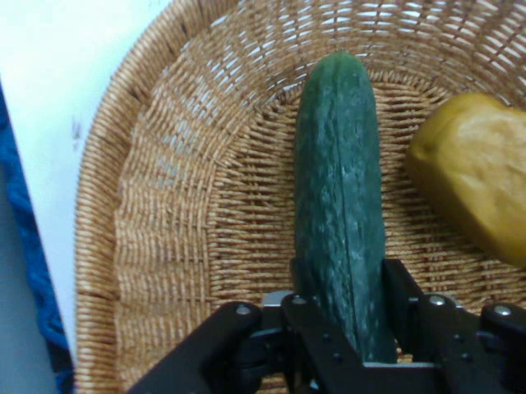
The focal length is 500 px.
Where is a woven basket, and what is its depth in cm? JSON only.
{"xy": [185, 204], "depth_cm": 27.3}
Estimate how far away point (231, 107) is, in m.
0.285
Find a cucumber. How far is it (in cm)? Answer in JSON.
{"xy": [340, 233], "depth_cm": 16.6}
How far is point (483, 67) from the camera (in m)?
0.267
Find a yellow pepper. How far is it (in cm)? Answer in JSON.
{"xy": [466, 153], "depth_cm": 22.5}
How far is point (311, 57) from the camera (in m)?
0.288
